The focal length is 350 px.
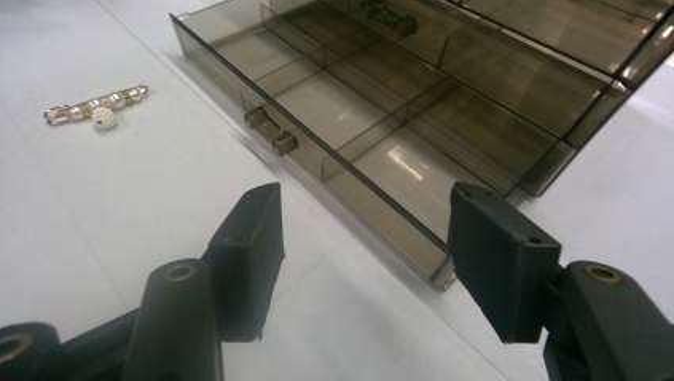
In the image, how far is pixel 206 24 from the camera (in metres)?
0.236

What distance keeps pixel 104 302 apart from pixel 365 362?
4.29 inches

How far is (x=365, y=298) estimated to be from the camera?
0.489 feet

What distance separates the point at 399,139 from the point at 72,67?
223 mm

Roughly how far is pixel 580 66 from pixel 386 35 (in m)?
0.100

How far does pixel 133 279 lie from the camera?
0.484 feet

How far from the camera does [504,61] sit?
0.164 metres

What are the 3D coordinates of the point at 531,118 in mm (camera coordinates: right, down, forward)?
(96, -35, 170)

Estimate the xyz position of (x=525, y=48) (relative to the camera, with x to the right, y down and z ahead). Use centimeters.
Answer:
(8.4, -6.4, 15.4)

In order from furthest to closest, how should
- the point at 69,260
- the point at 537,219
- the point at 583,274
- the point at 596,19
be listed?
the point at 537,219 → the point at 69,260 → the point at 596,19 → the point at 583,274

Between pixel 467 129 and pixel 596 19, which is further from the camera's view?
pixel 467 129

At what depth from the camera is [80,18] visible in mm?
267

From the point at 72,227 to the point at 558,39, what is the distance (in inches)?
9.11

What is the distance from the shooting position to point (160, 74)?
23.3 centimetres

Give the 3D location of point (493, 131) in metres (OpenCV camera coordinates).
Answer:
(0.095, -0.036, 0.210)

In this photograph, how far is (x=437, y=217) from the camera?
0.580ft

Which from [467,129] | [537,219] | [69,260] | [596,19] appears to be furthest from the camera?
[467,129]

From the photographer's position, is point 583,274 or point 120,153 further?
point 120,153

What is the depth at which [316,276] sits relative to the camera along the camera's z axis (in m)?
0.154

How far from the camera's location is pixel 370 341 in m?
0.139

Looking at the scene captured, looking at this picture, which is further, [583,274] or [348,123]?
[348,123]

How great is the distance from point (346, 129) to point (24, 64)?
0.221m

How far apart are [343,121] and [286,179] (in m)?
0.057
